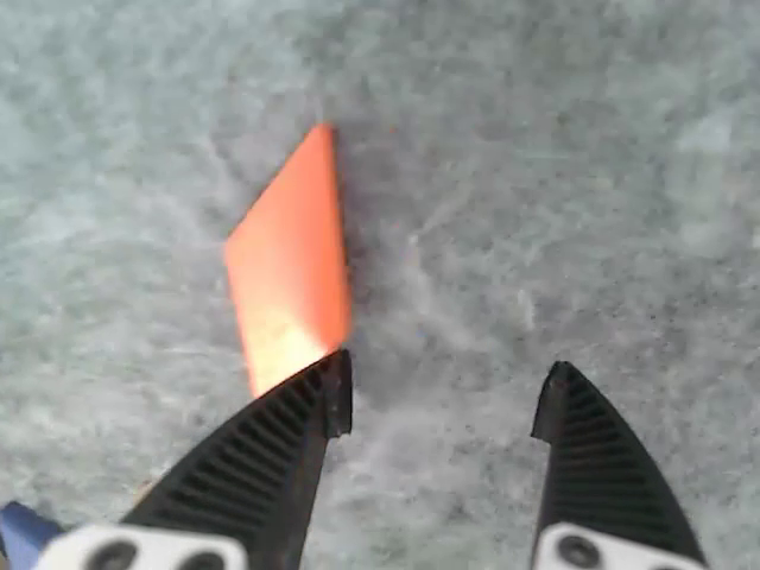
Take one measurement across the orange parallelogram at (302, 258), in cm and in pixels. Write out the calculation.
Actual span ≈ 2.9 cm
Edge pixels: (227, 267), (345, 254)
Span in pixels = √((345 − 227)² + (267 − 254)²) = 119 px
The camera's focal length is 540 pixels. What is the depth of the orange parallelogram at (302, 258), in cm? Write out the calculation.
Depth = focal length × actual span ÷ span in pixels = 540 × 2.9 ÷ 119 = 13.2 cm
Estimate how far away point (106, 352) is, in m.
0.140
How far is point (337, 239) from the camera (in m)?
0.121
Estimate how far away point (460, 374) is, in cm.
13.3
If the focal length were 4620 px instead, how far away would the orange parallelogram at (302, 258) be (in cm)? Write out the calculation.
Depth = focal length × actual span ÷ span in pixels = 4620 × 2.9 ÷ 119 = 112.6 cm
